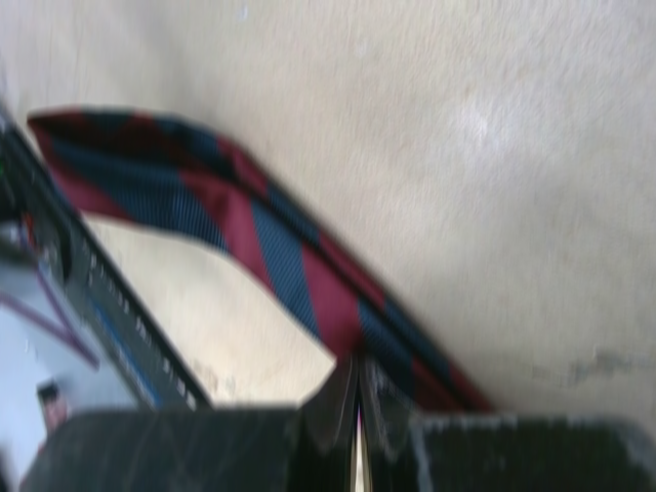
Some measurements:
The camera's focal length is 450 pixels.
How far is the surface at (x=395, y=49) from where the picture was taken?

11.5 centimetres.

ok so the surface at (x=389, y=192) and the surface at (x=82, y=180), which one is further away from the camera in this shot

The surface at (x=82, y=180).

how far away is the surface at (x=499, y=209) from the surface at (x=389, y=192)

3.5 centimetres.

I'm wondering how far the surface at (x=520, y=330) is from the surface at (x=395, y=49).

8.1 centimetres.

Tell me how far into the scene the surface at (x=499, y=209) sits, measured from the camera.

10.8 centimetres.

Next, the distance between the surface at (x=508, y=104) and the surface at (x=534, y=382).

7.4 centimetres.

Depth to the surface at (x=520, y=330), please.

11.5 centimetres.

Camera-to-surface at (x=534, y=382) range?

11.7 centimetres.

